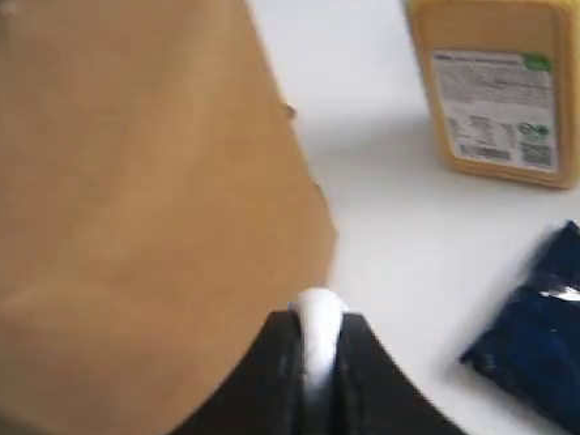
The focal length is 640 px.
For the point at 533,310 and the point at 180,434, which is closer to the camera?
the point at 180,434

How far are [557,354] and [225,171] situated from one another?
16.9 centimetres

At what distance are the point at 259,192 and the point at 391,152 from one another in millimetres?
175

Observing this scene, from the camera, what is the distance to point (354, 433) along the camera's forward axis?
0.076 metres

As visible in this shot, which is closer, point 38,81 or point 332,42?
point 38,81

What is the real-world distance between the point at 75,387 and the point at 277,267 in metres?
0.117

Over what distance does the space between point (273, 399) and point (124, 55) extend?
11.5cm

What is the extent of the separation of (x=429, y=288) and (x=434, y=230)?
3.7cm

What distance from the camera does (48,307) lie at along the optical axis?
155 mm

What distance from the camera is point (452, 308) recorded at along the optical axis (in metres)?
0.331

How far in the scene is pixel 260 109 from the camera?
244mm

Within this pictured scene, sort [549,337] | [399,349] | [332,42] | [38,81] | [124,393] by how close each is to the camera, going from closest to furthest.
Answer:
1. [38,81]
2. [124,393]
3. [549,337]
4. [399,349]
5. [332,42]

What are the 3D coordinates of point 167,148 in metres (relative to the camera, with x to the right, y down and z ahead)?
(-0.036, -0.020, 0.190)

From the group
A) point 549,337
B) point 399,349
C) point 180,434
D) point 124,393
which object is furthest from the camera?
point 399,349

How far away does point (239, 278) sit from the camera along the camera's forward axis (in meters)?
0.246

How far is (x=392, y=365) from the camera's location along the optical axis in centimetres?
9.6

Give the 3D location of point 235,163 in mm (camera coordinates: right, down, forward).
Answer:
(-19, -19, 230)

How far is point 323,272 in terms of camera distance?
1.124ft

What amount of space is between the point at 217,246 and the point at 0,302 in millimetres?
92

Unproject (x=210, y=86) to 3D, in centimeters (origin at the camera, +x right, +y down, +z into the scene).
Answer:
(-2.5, -4.2, 20.7)

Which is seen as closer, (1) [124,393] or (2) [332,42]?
(1) [124,393]

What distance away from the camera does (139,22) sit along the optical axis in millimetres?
173

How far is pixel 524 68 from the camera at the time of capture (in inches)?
11.40
